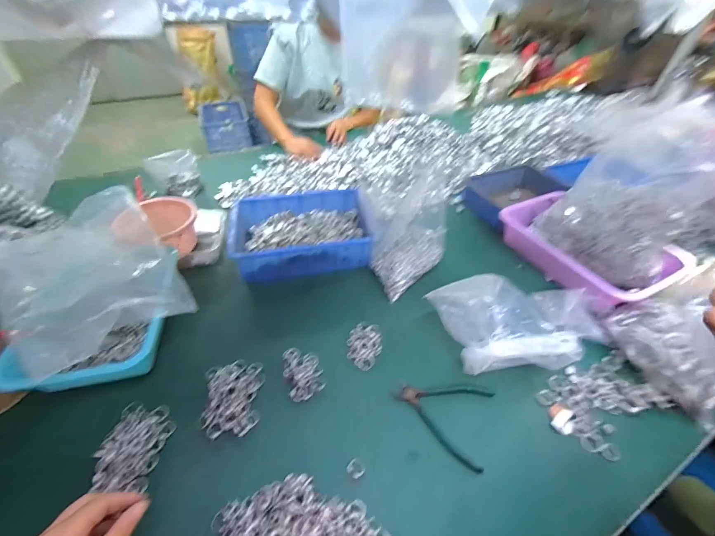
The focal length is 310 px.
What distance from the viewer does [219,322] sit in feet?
1.849

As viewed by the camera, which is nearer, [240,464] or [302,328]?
[240,464]

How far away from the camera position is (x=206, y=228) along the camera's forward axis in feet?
2.601

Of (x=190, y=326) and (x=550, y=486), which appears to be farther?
(x=190, y=326)

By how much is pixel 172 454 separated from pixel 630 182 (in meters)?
0.863

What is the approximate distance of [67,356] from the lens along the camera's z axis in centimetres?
42.1

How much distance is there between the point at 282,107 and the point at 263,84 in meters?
0.092

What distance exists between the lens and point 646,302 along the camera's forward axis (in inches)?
20.44

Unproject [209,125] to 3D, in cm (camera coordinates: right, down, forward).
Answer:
(-111.4, -107.5, 231.7)

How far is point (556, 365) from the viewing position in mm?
491

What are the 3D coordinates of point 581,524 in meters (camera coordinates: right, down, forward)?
(0.288, 0.331, 0.397)

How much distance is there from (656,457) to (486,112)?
1257mm

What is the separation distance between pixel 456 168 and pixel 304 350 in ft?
2.375

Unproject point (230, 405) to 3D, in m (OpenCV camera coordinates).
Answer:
(-0.184, 0.200, 0.447)

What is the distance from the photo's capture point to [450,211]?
833 mm

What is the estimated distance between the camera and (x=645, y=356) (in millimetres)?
465

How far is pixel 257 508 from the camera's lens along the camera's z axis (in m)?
0.360

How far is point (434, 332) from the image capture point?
1.849 ft

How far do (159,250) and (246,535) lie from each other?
411mm

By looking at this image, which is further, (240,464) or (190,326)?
(190,326)

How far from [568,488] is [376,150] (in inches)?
33.79
